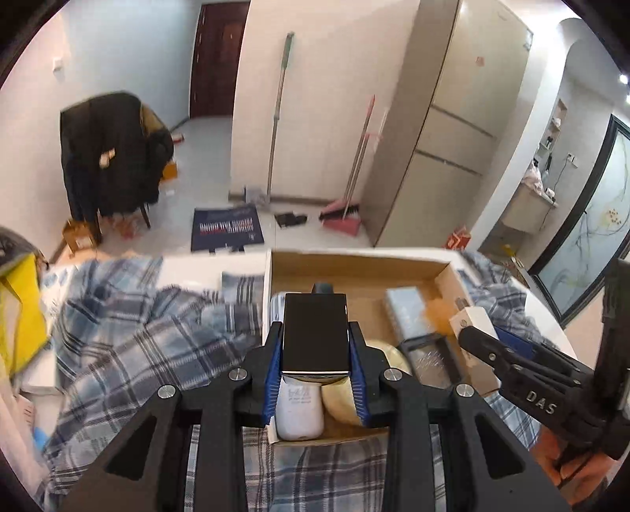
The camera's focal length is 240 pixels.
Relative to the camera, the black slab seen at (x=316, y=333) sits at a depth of 10.4 cm.
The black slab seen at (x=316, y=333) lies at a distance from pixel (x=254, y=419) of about 4.8 cm.
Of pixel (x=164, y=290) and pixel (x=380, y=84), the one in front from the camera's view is pixel (x=164, y=290).
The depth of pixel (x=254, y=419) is 6.6 cm.
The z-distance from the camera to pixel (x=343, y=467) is 14.8 cm.
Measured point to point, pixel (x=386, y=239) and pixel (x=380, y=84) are 97.9 cm apart.
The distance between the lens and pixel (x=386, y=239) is 142.1 cm.
